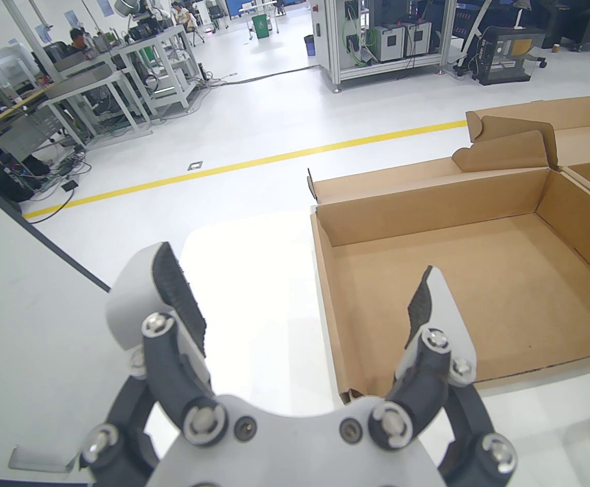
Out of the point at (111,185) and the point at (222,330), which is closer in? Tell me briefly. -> The point at (222,330), it seems.
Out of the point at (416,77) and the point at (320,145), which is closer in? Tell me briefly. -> The point at (320,145), it seems.
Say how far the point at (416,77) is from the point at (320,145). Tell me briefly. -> ~1.64 metres
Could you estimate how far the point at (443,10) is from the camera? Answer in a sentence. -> The point at (443,10) sits about 2.34 metres away.
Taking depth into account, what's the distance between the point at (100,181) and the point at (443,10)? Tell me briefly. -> Estimated: 3.79 metres.
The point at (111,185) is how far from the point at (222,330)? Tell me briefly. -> Roughly 2.66 metres.
